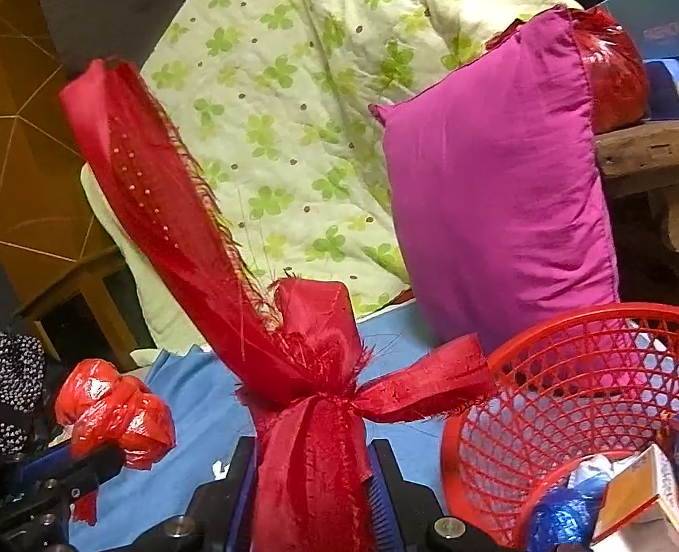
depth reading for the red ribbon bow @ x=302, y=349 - 12 cm
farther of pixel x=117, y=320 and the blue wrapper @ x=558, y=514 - pixel x=117, y=320
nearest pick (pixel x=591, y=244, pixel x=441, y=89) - pixel x=591, y=244
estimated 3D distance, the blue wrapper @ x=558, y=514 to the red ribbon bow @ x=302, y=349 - 22 cm
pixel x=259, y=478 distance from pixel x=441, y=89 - 44 cm
